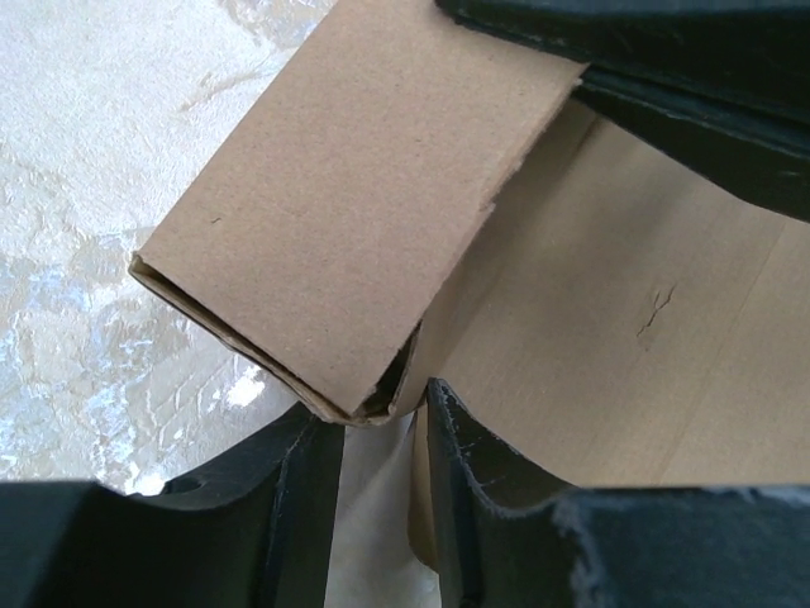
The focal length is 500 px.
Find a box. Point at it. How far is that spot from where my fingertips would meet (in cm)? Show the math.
Where the fingertips would meet: at (385, 389), depth ≈ 14.8 cm
Box: at (313, 246), depth ≈ 8.1 cm
Ahead = object depth - fingertip depth = 8.1 - 14.8 = -6.7 cm
Right of the fingertips ≈ -0.8 cm
Down from the fingertips ≈ -3.4 cm
Total distance = √(ahead² + right² + down²) = √((-6.7)² + (-0.8)² + (-3.4)²) = 7.6 cm
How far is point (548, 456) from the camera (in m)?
0.175
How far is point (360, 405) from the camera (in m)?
0.076
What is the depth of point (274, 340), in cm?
7.8
